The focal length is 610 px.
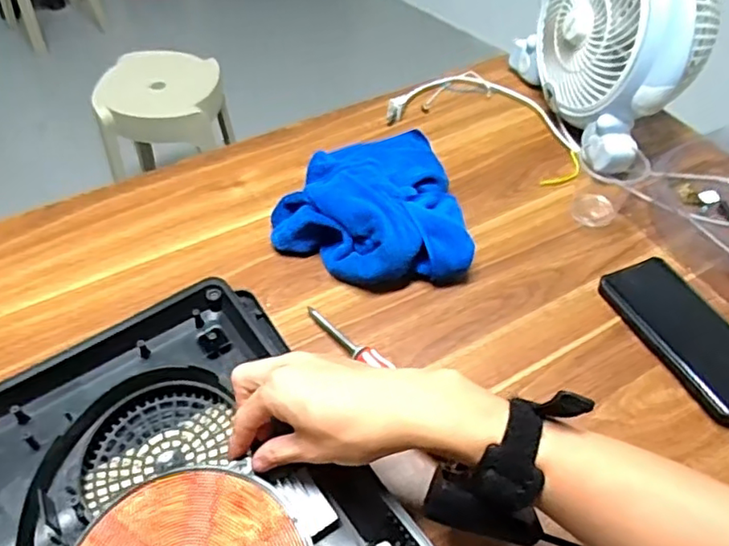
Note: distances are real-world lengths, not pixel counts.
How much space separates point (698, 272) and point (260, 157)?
500mm

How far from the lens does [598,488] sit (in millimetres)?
328

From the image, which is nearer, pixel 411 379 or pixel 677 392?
pixel 411 379

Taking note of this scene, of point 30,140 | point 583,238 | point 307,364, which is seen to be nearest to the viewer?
point 307,364

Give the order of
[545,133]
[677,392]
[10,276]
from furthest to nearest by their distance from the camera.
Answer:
1. [545,133]
2. [10,276]
3. [677,392]

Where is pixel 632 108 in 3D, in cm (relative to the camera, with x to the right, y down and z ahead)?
(29.5, -18.1, 67.7)

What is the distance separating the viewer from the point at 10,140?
7.942 feet

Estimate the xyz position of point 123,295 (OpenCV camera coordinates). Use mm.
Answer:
(-233, 22, 586)

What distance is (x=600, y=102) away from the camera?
2.305ft

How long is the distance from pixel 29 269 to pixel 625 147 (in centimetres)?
65.2

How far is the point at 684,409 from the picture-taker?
0.522 m

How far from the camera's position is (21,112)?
2.428 m

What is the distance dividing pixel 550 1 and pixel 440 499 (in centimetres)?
65.3

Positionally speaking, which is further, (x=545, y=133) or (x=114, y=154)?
(x=114, y=154)

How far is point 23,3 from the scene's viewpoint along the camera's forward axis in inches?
86.53

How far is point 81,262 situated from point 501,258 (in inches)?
16.92

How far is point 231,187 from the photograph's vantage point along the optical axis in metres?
0.694

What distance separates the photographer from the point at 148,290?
590 mm

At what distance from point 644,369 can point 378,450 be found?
1.042ft

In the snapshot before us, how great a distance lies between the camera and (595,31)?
69.1 cm

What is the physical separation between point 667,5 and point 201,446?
0.609 metres

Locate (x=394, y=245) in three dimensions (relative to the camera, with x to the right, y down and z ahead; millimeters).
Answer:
(28, -26, 568)

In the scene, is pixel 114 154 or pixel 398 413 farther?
pixel 114 154
